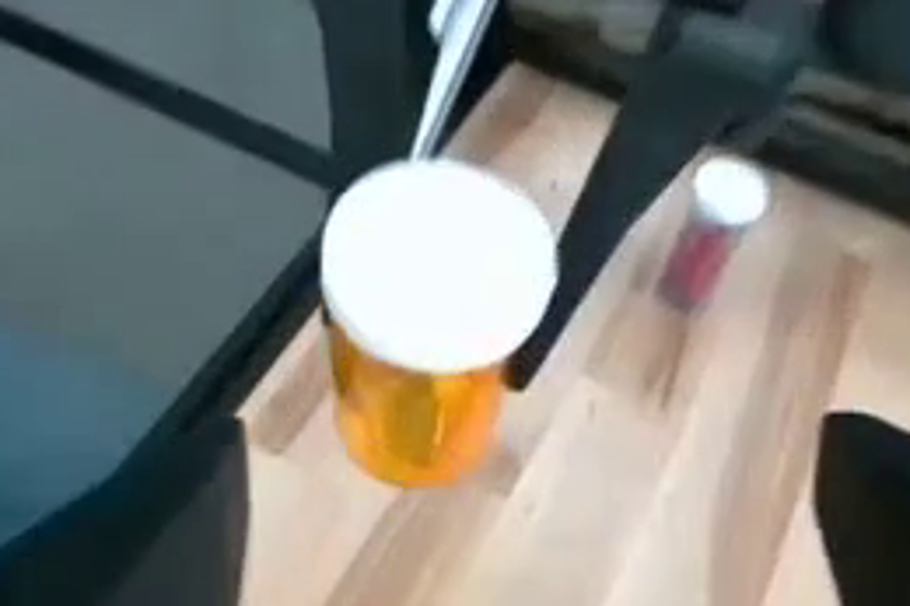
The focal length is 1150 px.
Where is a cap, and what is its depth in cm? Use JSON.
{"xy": [439, 253], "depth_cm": 21.3}
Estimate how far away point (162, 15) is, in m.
1.78
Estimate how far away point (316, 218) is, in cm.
154.3
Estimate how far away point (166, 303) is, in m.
1.42
